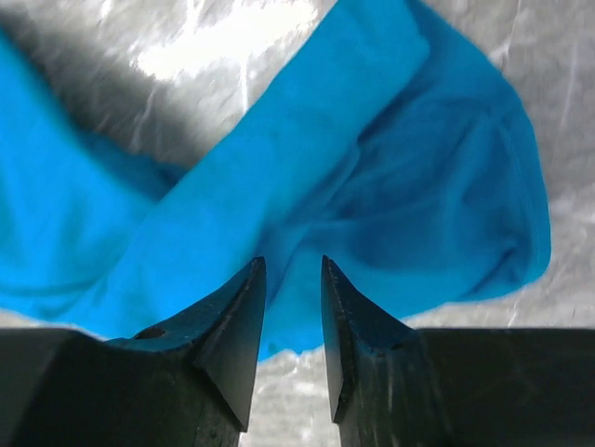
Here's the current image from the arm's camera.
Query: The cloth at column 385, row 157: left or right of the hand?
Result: Right.
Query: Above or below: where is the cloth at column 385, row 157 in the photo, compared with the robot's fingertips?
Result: Above.
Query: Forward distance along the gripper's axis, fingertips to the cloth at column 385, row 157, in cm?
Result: 3.3 cm.
